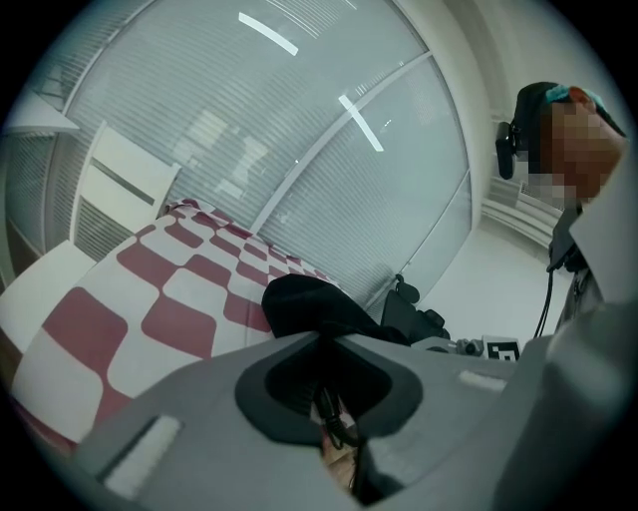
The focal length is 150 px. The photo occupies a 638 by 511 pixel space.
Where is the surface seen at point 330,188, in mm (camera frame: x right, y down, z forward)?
(44, -304, 623)

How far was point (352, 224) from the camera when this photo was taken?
75.5 cm

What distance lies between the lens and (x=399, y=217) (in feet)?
2.85

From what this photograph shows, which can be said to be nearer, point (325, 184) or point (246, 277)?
point (246, 277)

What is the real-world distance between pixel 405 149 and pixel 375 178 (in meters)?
0.27

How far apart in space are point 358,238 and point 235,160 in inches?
26.52

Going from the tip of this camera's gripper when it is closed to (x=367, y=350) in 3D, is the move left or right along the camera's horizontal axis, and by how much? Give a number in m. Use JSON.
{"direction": "right", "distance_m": 0.018}

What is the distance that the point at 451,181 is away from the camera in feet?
3.06

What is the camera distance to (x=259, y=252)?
1.582 ft

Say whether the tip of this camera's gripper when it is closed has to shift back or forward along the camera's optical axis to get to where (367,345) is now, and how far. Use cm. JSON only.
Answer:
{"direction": "back", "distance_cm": 3.2}

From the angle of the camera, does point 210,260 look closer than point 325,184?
Yes

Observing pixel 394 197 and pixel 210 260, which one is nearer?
pixel 210 260

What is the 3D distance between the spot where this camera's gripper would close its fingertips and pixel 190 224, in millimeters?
414

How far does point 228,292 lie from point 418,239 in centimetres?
125.6

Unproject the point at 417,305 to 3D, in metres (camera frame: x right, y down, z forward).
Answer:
(1.309, 0.657, 1.782)

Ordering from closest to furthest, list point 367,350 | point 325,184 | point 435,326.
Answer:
1. point 367,350
2. point 325,184
3. point 435,326

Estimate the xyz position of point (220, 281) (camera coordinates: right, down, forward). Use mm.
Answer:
(-180, 44, 242)

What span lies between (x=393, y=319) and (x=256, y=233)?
0.99 m

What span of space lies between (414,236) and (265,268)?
1068 mm

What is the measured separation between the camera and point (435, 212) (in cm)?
100.4

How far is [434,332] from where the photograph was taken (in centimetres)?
147.4

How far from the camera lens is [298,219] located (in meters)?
0.63

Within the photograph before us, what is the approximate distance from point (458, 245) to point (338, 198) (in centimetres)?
191.2

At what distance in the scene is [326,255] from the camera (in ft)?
2.56

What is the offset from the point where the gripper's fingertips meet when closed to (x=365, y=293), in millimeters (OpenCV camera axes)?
(333, 224, 991)

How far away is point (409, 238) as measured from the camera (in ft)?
3.29

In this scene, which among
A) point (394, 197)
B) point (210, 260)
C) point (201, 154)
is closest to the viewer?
point (210, 260)
